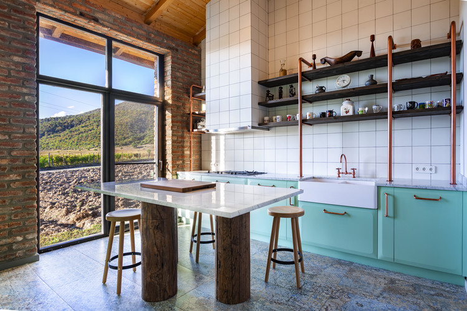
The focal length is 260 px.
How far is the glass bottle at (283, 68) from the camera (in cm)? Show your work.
Endpoints: (281, 59), (283, 76)
Physical size ~ 25.0 cm
Size in the image = sqrt((283 - 281)**2 + (76 - 59)**2) = 17 px
Depth = focal length * physical size / size in the image = 260 * 25.0 / 17 = 382.4 cm
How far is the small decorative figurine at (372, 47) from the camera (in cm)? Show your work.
Endpoints: (372, 34), (372, 57)
Physical size ~ 27.8 cm
Size in the image = 57 - 34 = 23 px
Depth = focal length * physical size / size in the image = 260 * 27.8 / 23 = 314.3 cm
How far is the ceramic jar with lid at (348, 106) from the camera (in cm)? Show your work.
Endpoints: (347, 98), (347, 115)
Physical size ~ 21.2 cm
Size in the image = 115 - 98 = 17 px
Depth = focal length * physical size / size in the image = 260 * 21.2 / 17 = 324.2 cm
